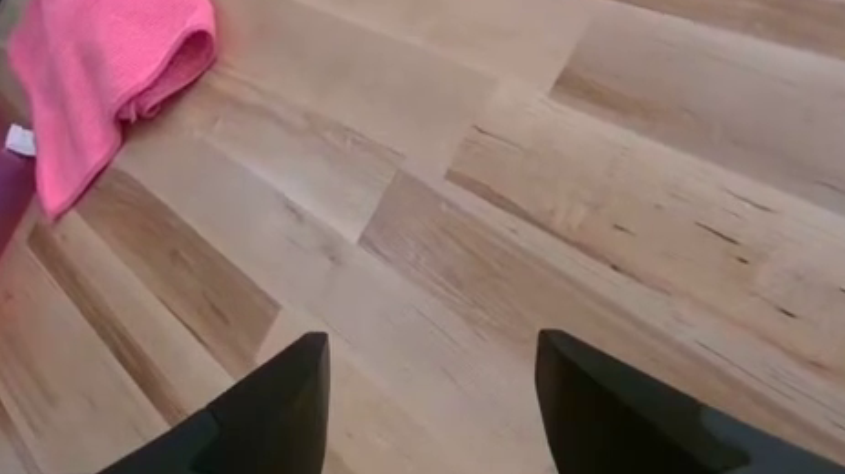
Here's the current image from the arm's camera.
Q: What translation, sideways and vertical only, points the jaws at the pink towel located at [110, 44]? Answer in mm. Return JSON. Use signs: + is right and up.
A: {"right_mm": -175, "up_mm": 51}
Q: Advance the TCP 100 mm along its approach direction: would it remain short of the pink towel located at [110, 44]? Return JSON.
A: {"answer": true}
